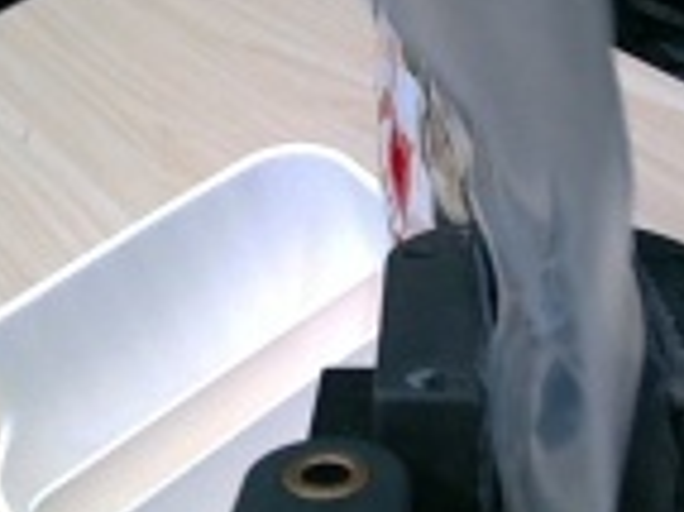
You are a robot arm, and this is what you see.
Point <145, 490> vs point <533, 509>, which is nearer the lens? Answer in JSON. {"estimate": "point <533, 509>"}
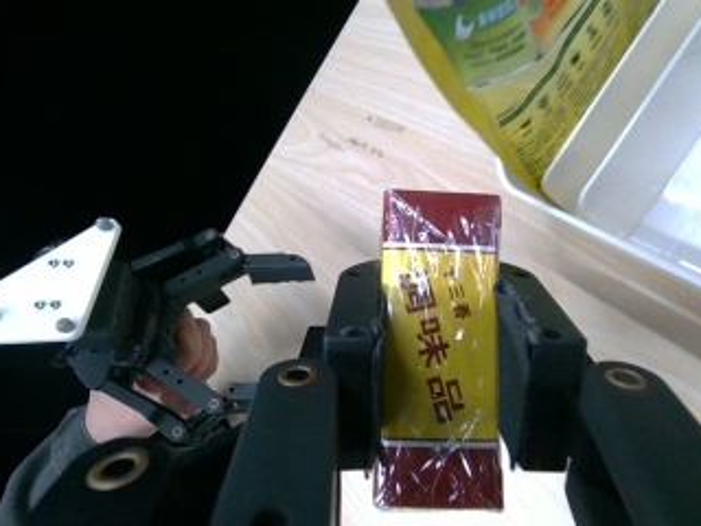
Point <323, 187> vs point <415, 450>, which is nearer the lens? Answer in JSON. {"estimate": "point <415, 450>"}
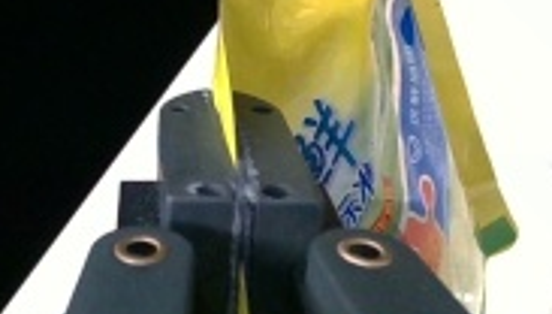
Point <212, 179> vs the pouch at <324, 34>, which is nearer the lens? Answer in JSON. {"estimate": "point <212, 179>"}
